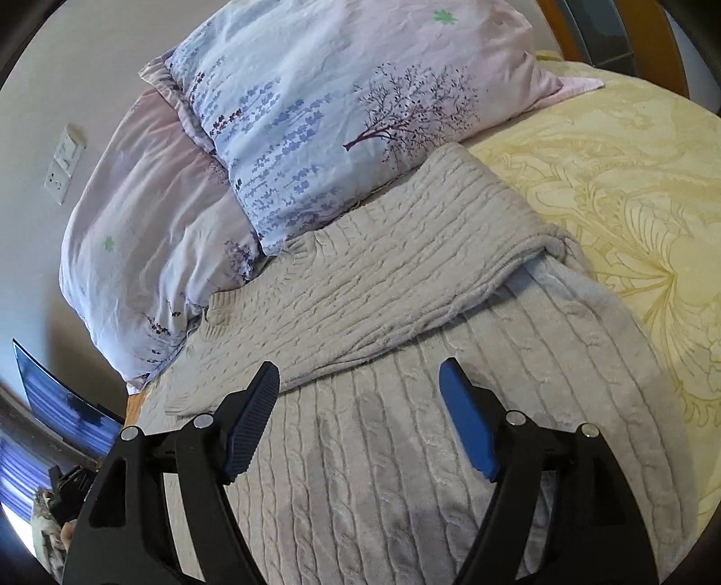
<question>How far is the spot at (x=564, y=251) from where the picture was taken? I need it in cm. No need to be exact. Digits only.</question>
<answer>10</answer>
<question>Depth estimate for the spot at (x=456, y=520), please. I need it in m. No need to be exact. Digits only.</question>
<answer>0.07</answer>
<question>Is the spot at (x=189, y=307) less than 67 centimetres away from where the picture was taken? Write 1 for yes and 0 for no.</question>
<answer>1</answer>
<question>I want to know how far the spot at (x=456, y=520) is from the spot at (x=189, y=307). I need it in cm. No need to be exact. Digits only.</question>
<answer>40</answer>
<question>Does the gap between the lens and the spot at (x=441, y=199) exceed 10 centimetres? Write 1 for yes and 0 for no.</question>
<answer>1</answer>
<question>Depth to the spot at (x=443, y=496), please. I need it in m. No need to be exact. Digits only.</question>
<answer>0.08</answer>
